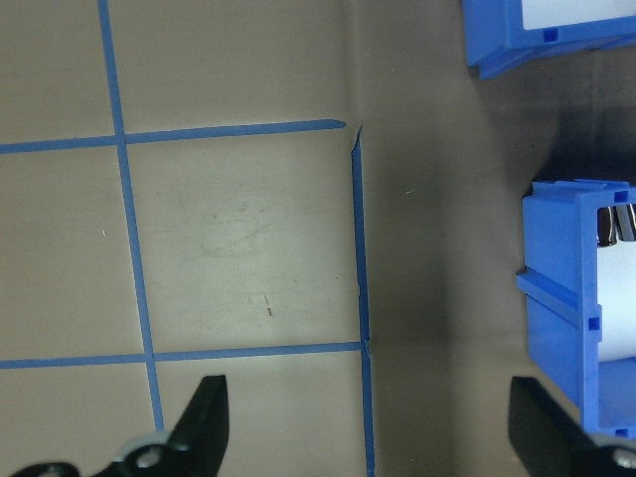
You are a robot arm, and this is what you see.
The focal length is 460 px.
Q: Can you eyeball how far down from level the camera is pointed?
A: approx. 80°
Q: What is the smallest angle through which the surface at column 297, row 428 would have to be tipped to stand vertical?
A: approx. 90°
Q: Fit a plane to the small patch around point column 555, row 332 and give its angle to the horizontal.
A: approx. 87°
